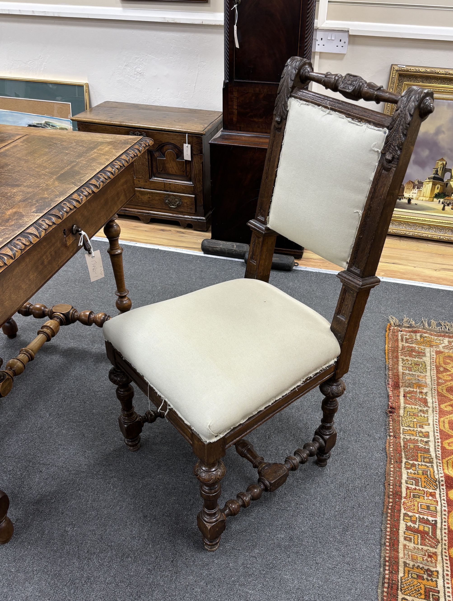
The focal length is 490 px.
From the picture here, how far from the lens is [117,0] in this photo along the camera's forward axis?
306cm

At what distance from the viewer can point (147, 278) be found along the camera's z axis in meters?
2.67

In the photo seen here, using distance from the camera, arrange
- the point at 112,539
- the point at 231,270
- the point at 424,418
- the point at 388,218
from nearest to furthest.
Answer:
the point at 388,218
the point at 112,539
the point at 424,418
the point at 231,270

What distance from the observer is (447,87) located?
9.02ft

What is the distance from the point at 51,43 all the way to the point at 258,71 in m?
1.69

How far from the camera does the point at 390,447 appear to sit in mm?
1738

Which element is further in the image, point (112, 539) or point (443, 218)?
point (443, 218)

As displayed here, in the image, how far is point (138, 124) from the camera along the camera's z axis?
284 cm

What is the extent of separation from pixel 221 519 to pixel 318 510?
1.18 feet

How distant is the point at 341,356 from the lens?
55.7 inches

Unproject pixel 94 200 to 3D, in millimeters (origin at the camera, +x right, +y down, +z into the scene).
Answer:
(-409, -311, 1515)

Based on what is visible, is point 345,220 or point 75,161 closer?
point 345,220

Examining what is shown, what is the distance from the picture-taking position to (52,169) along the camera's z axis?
4.99 feet

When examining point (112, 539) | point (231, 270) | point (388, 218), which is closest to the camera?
point (388, 218)

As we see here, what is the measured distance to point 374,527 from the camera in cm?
148

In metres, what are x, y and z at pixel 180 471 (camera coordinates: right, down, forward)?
(-0.15, 0.57, 1.64)

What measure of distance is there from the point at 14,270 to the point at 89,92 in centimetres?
268

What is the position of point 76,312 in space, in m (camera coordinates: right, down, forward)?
(-0.67, 0.05, 2.16)

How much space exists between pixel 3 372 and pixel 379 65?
2.55 m

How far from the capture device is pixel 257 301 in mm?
1457

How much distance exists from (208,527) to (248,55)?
2.17m

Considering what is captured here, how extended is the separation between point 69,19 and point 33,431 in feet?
8.99

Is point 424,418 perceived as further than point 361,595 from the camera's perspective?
Yes
